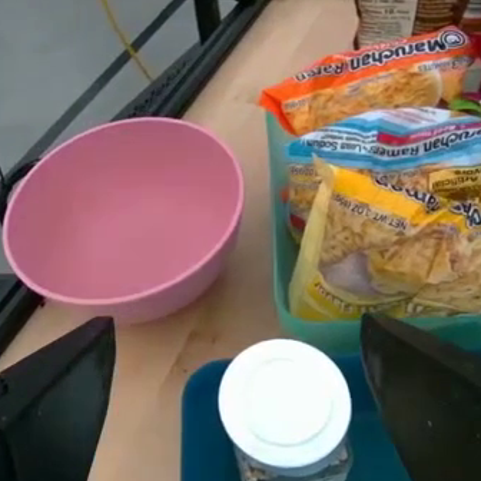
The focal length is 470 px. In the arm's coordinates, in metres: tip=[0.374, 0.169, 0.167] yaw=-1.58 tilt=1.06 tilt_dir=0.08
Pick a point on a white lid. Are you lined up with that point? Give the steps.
White lid: at (287, 417)
Where the gripper would land if lowered vertically: (251, 421)
Offset right in the image ~ 0.012 m
Offset up in the image ~ 0.000 m
Image right, in the arm's axes = (cos(yaw), sin(yaw)) = (cos(-1.58), sin(-1.58)) = (-0.009, -1.000)
Image up, in the arm's axes = (-sin(yaw), cos(yaw)) = (1.000, -0.009)
Move = offset right * image right + offset up * image up = 0.012 * (-0.009, -1.000) + 0.000 * (1.000, -0.009) = (0.000, -0.012) m
Goal = tip + move = (0.374, 0.169) + (0.000, -0.012) = (0.374, 0.157) m
Distance to move = sqrt(0.000**2 + (-0.012)**2) = 0.012 m
Lined up (within 0.02 m)? 0.012 < 0.02, so yes
